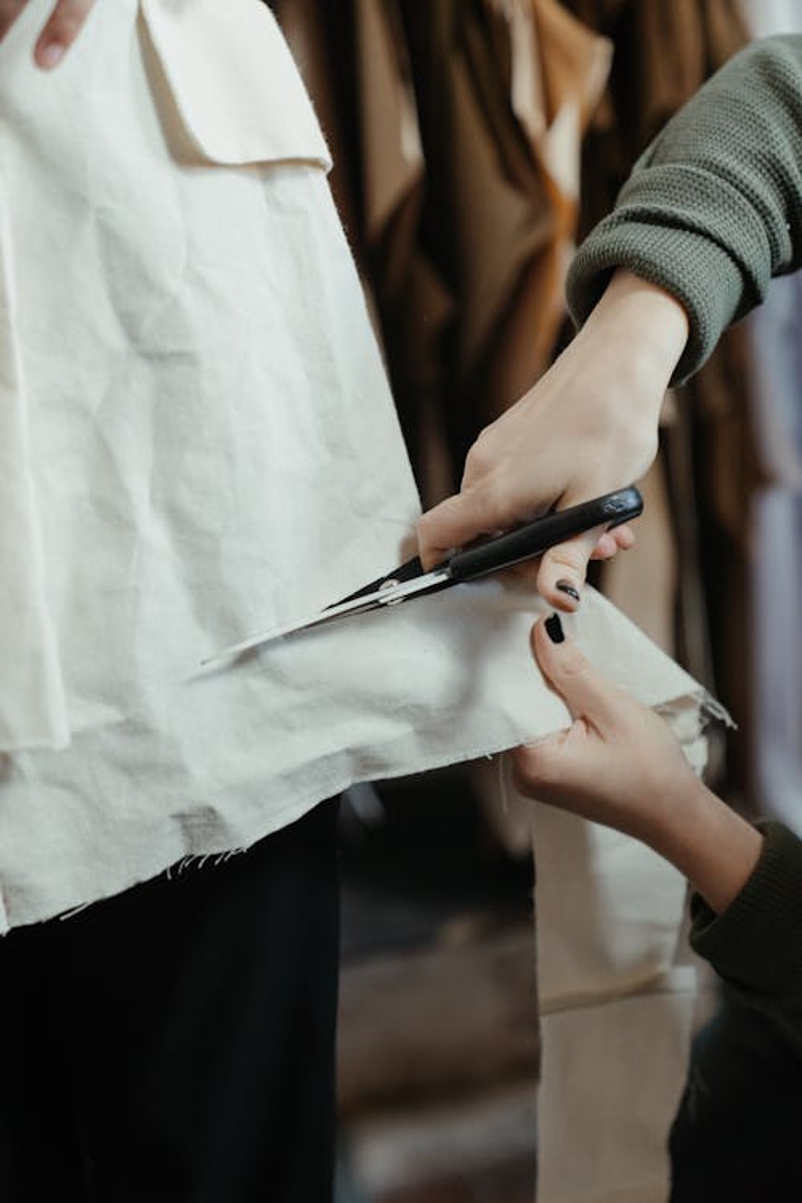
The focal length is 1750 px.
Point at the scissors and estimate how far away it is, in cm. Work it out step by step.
Pixel: (461, 563)
Endpoints: (201, 663), (640, 496)
Apparent size = √((640 - 201)² + (663 - 496)²) = 470 px
True size ≈ 20.5 cm
Distance = focal length × true size / apparent size = 1750 × 20.5 / 470 = 76.3 cm
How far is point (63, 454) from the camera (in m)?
0.740
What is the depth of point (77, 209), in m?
0.725
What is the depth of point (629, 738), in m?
0.820
